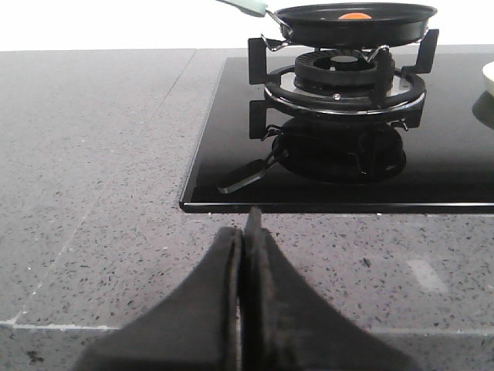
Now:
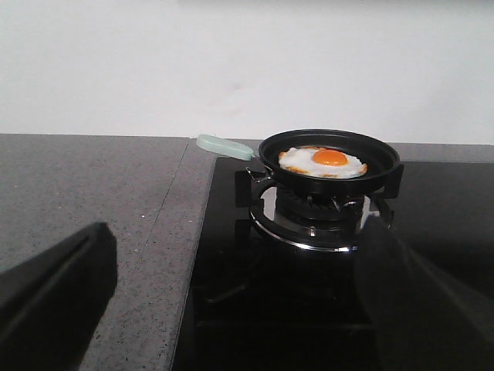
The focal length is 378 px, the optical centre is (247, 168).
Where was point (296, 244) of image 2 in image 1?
[318, 110]
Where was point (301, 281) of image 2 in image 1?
[326, 137]
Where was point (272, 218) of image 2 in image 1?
[291, 90]
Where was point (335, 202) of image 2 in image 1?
[364, 55]
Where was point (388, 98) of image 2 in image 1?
out of view
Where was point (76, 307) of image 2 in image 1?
on the gripper
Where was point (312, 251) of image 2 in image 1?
[338, 116]
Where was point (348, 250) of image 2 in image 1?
[379, 112]
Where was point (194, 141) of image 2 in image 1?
[203, 50]
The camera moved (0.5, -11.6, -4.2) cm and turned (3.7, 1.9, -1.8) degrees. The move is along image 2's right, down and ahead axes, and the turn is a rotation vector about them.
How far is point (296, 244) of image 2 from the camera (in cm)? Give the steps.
Same point in image 1: (318, 110)
Lens distortion: small
Without the rotation = (318, 110) rotated by (-3.7, -1.9, 1.8) degrees = (306, 137)
Parallax in y = 137 - 244 = -107 px
Pixels from centre = 137 - 168 = -31 px
Depth = (focal length × move down - pixels from centre × move ahead) / parallax = (378 × (-11.6) - (-31) × (-4.2)) / (-107) = (-4384.8 - 130.2) / (-107) = -4515 / (-107) = 42.2 cm
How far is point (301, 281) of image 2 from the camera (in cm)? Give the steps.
Same point in image 1: (326, 137)
Lens distortion: small
Without the rotation = (326, 137) rotated by (-3.7, -1.9, 1.8) degrees = (313, 164)
Parallax in y = 164 - 281 = -117 px
Pixels from centre = 164 - 168 = -4 px
Depth = (focal length × move down - pixels from centre × move ahead) / parallax = (378 × (-11.6) - (-4) × (-4.2)) / (-117) = (-4384.8 - 16.8) / (-117) = -4401.6 / (-117) = 37.6 cm
